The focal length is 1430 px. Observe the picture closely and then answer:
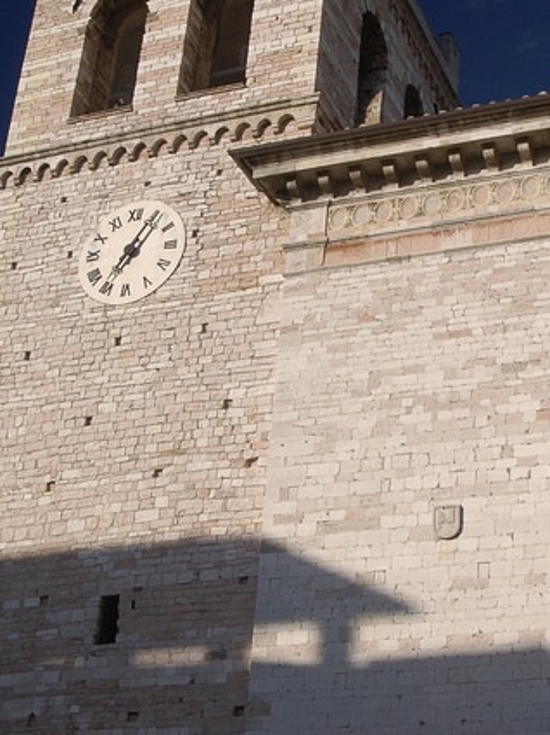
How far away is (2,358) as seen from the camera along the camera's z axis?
1728 cm

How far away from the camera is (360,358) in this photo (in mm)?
14645

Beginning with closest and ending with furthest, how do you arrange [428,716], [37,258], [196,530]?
[428,716], [196,530], [37,258]

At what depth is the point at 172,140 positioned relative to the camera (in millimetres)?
17928

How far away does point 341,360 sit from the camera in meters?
14.7

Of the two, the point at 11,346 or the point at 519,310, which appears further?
the point at 11,346

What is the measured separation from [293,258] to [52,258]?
11.8ft

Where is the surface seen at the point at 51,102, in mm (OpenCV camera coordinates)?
(-2936, -3494, 19378)

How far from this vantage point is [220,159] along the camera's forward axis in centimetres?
1750

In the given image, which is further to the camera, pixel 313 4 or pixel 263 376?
pixel 313 4

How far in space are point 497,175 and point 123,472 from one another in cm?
512

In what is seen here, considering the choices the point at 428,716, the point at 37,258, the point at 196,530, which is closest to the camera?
the point at 428,716

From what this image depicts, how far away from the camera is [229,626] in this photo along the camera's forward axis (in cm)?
1426

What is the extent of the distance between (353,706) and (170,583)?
8.97 feet

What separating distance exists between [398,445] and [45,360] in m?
4.98

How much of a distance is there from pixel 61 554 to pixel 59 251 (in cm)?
410

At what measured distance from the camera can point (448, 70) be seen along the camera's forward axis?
23580 millimetres

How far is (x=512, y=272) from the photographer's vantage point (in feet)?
47.2

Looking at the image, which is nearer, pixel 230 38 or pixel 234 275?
pixel 234 275

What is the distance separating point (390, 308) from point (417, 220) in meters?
1.08

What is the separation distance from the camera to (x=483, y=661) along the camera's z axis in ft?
41.1

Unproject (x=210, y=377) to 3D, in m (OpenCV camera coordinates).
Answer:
(-0.70, 0.11, 15.77)

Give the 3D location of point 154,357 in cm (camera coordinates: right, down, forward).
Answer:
(-133, -11, 1626)
